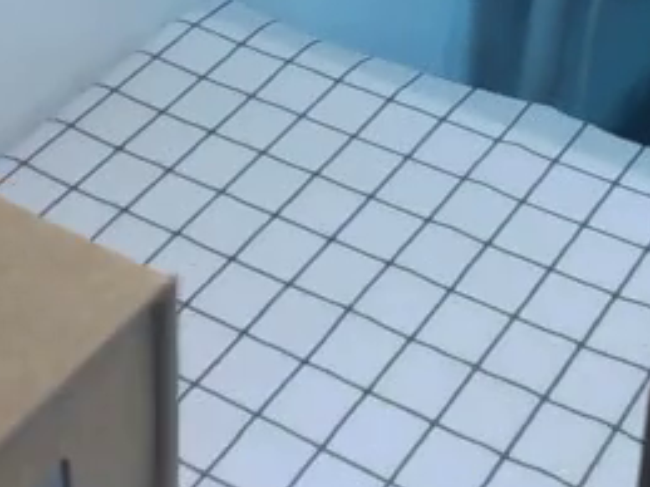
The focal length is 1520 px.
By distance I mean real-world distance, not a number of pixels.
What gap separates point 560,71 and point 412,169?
689mm

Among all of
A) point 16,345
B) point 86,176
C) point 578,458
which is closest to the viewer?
point 16,345

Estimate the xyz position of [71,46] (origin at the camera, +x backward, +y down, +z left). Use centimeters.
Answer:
(-94.4, -12.4, 15.9)

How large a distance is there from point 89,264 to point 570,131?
583 millimetres

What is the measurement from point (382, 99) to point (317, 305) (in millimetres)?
194

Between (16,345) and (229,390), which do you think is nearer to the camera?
(16,345)

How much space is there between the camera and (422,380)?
811 millimetres

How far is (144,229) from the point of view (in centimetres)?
89.5

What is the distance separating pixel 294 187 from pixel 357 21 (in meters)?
0.365

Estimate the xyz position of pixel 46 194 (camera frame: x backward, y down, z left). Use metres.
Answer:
(-0.918, -0.029, 0.169)

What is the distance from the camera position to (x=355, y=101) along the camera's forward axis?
988 millimetres

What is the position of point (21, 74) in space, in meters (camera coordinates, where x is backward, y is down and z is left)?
(-0.913, -0.103, 0.184)

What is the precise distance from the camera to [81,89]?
966mm

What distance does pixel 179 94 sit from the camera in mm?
994

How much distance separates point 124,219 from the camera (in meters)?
0.902

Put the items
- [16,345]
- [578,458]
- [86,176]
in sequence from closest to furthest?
[16,345] < [578,458] < [86,176]

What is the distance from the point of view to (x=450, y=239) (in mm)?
892

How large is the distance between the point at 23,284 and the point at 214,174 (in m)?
0.511

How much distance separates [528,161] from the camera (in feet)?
3.101

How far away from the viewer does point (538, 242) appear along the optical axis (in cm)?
89.2

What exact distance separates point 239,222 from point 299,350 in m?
0.109

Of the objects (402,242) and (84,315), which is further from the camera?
(402,242)

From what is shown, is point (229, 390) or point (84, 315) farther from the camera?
point (229, 390)
